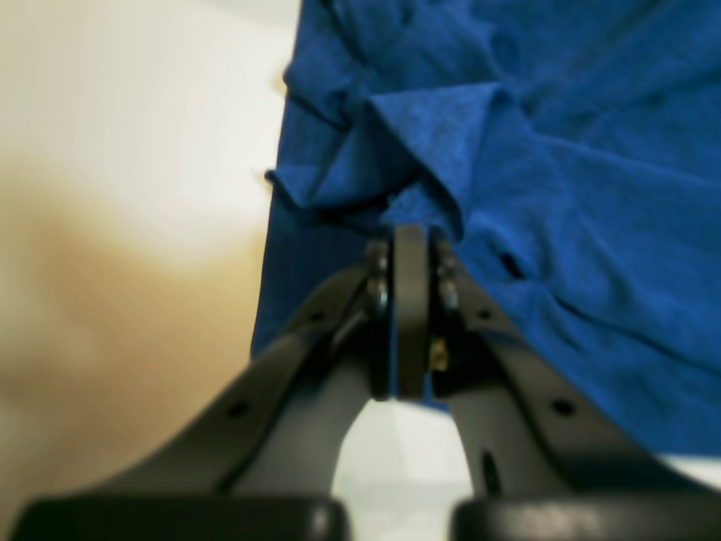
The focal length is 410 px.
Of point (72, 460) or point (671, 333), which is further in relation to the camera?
point (72, 460)

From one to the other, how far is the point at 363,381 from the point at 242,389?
0.037 meters

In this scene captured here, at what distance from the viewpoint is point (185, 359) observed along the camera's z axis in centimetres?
20.0

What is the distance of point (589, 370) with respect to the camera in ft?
0.527

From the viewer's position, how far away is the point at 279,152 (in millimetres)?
197

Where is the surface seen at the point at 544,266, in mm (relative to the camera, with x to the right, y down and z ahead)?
(78, -2, 166)

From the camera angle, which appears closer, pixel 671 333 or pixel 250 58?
pixel 671 333

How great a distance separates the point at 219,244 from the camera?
0.200 metres

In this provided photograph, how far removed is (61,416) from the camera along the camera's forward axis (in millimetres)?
212

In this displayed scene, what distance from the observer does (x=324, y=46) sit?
19.2cm

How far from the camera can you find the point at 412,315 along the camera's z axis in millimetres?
97

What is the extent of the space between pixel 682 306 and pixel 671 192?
0.161ft

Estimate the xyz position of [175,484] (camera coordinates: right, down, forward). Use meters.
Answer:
(-0.022, 0.026, 0.051)

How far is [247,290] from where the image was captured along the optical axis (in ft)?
0.642

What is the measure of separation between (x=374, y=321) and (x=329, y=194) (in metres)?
0.100

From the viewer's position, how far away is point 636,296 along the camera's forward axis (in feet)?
0.509

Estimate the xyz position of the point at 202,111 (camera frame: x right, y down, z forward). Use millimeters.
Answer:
(-75, -76, 206)

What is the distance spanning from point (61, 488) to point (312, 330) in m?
0.206

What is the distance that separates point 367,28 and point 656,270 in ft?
0.543

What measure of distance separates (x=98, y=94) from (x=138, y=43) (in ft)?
0.107

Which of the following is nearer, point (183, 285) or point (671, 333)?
point (671, 333)
